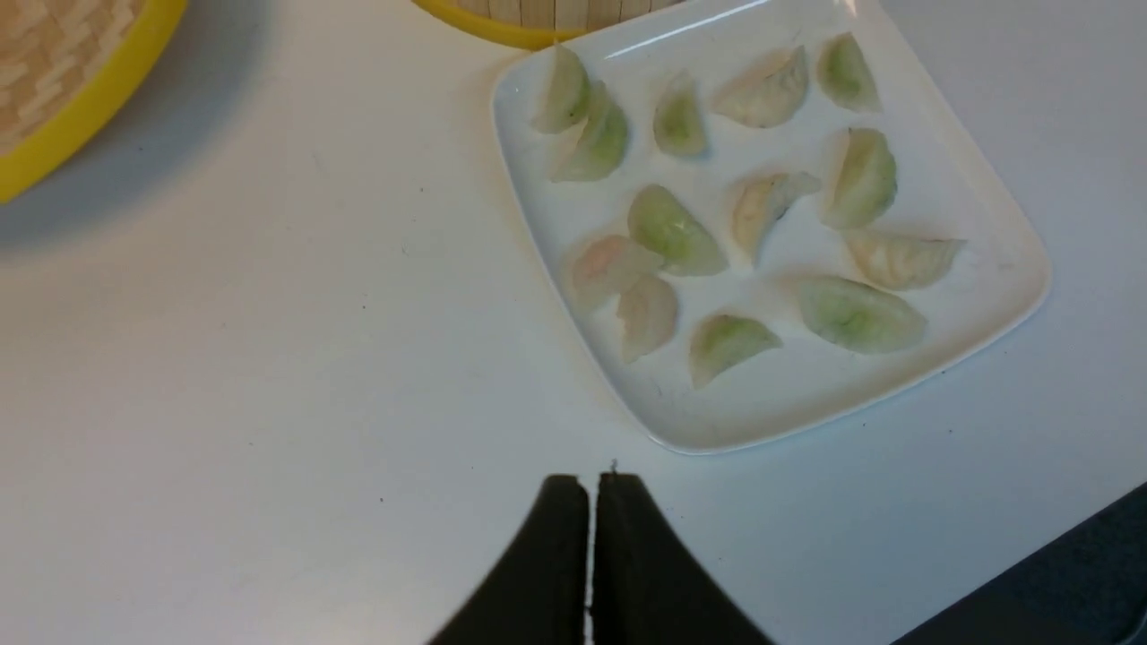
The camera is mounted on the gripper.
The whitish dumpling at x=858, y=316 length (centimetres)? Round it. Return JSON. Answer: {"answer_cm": 6}
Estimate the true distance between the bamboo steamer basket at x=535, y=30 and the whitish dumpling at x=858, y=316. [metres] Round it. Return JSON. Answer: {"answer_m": 0.23}
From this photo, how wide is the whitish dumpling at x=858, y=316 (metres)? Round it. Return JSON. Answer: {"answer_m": 0.03}
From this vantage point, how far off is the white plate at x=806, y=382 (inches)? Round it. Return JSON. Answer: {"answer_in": 15}
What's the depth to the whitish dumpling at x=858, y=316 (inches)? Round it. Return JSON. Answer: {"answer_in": 15}
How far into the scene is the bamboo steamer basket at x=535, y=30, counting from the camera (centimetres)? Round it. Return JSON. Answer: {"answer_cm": 44}
